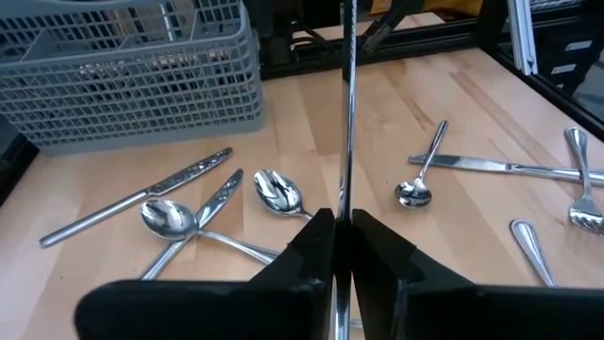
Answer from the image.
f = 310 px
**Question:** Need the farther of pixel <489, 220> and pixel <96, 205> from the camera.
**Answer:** pixel <96, 205>

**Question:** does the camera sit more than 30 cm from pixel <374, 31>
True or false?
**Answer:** true

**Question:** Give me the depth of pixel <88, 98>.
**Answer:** around 36.4 cm

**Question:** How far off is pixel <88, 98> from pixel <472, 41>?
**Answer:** around 59.0 cm

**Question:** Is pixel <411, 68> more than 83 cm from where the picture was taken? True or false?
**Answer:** false

